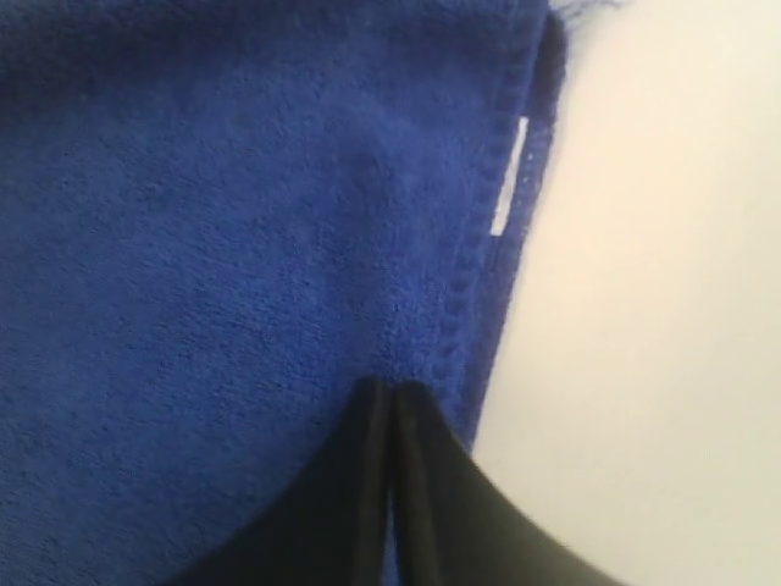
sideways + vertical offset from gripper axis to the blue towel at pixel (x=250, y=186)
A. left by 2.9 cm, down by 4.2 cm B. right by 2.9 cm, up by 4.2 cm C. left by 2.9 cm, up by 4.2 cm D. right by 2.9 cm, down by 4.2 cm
C. left by 2.9 cm, up by 4.2 cm
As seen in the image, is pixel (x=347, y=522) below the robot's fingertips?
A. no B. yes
B. yes
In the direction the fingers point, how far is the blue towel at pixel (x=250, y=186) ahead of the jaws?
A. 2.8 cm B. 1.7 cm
A. 2.8 cm
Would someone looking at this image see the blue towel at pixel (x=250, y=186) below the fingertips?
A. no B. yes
A. no
